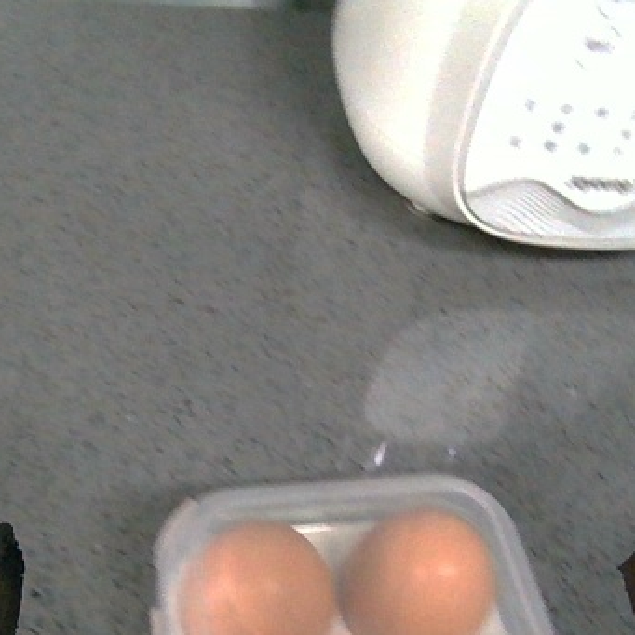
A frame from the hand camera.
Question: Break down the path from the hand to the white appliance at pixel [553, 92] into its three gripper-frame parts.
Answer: Travel 10.9 centimetres to the right, 2.7 centimetres up and 23.7 centimetres forward.

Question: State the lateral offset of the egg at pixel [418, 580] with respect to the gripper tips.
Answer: From here, 3.4 centimetres to the right.

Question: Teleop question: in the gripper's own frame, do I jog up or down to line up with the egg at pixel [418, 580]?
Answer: To aim directly at the egg at pixel [418, 580], the end effector must shift, in its own frame, down.

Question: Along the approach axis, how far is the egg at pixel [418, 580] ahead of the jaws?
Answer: Close to 6.8 centimetres.

